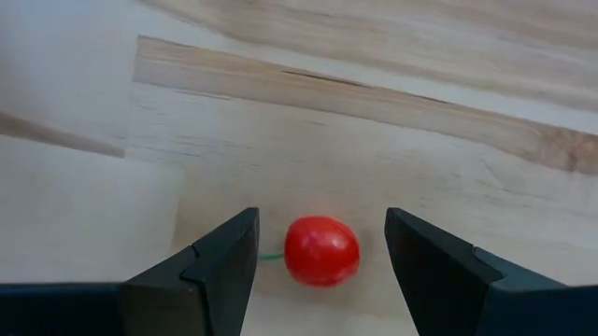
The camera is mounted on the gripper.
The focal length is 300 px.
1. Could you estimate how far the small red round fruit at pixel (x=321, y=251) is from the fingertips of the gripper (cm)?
approximately 1.2 centimetres
